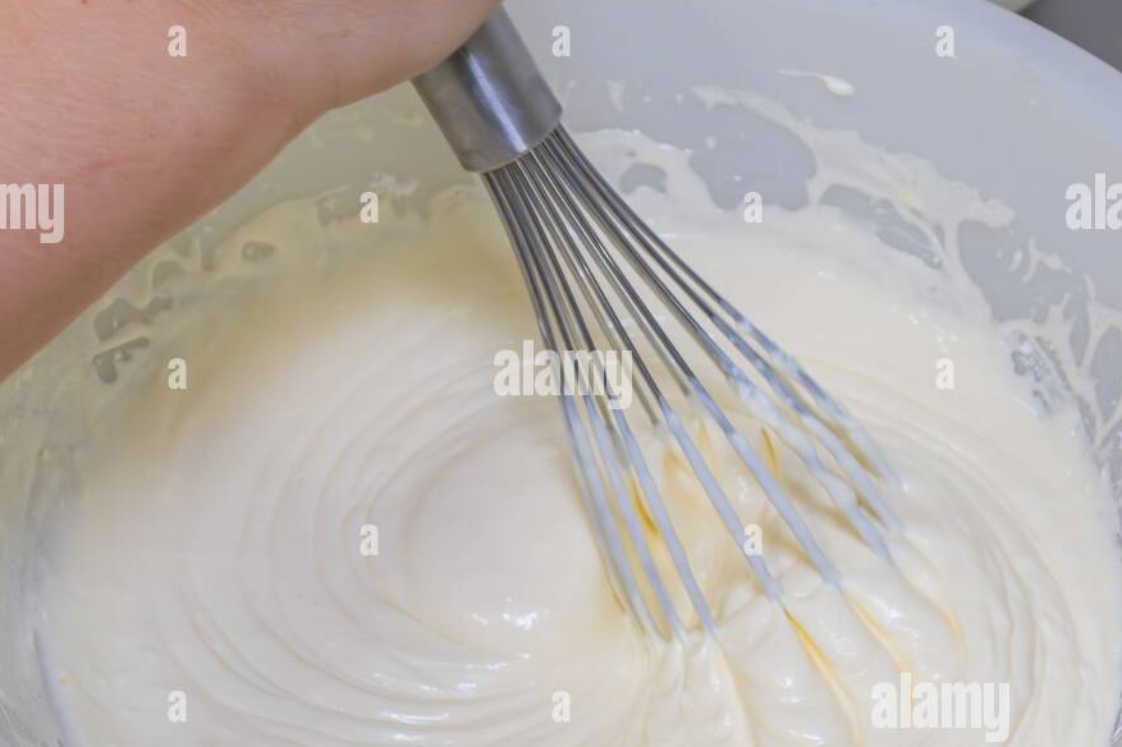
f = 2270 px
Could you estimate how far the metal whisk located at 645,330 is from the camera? 23.3 inches
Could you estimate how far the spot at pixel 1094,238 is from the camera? 23.8 inches
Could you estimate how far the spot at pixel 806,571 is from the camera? 23.5 inches
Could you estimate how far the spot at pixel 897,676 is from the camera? 22.7 inches
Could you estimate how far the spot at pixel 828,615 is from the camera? 23.0 inches
